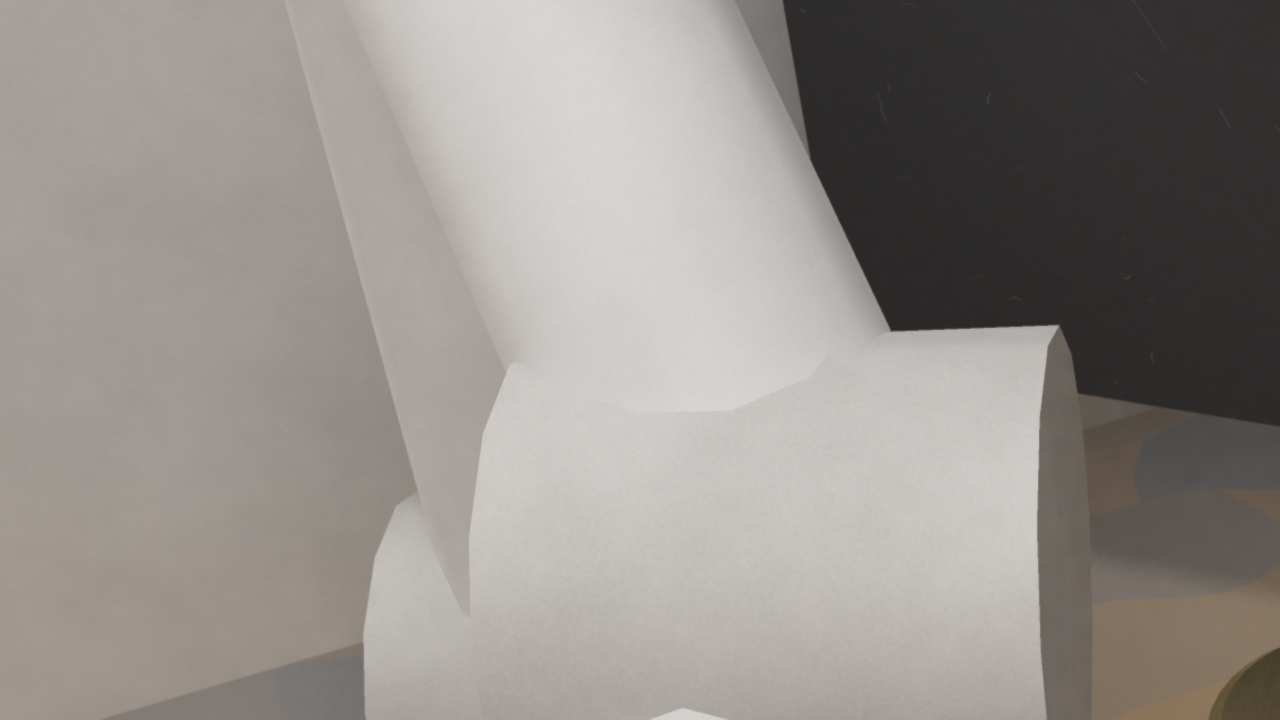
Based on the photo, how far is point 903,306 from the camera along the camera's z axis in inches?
32.03

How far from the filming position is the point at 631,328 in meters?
0.505

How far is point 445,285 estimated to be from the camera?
2.078 feet

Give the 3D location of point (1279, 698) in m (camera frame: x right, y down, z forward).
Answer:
(0.162, 0.086, 0.655)

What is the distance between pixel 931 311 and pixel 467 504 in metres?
0.199

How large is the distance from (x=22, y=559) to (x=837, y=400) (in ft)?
1.458

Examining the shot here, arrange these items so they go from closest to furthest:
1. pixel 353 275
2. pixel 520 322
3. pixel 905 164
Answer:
pixel 520 322
pixel 905 164
pixel 353 275

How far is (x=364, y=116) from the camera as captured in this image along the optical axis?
2.013 feet

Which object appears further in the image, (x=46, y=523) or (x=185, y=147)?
(x=46, y=523)

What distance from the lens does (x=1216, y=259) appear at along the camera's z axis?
0.743 meters

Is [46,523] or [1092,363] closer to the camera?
[1092,363]

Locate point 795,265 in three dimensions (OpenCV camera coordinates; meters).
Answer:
(0.031, -0.019, 0.512)

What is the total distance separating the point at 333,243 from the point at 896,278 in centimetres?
17.9

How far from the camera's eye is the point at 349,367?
848 millimetres

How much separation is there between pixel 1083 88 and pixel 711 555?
0.294 m

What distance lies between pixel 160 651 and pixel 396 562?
8.16 inches

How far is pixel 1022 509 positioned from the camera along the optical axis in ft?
1.542

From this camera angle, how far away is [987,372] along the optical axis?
1.615ft

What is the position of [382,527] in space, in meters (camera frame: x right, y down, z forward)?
(-0.088, 0.058, 0.886)

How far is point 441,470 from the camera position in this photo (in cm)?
67.3

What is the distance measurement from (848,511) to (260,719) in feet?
1.488

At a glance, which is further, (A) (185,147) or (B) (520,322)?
(A) (185,147)

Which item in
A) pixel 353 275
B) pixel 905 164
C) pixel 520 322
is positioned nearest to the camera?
pixel 520 322
